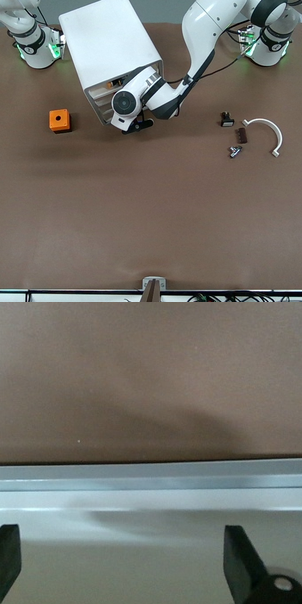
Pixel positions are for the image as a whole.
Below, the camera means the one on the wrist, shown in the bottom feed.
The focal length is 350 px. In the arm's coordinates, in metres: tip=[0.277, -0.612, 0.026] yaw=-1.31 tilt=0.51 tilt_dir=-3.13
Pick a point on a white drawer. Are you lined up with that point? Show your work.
White drawer: at (151, 474)
Spot straight below the gripper: (126, 526)
Error right in the picture ≈ 0.010 m
Error up in the picture ≈ 0.023 m
Picture right, in the arm's axes = (cos(yaw), sin(yaw)) = (cos(-1.31), sin(-1.31)) = (0.258, -0.966)
Picture up, in the arm's axes = (-sin(yaw), cos(yaw)) = (0.966, 0.258)
Move = error right × picture right + error up × picture up = 0.010 × (0.258, -0.966) + 0.023 × (0.966, 0.258) = (0.025, -0.004) m
Goal = tip + move = (0.277, -0.612) + (0.025, -0.004) = (0.302, -0.616) m
Length of the move = √(0.025² + (-0.004)²) = 0.025 m
Lined up (within 0.02 m)? 0.025 ≥ 0.02, so no
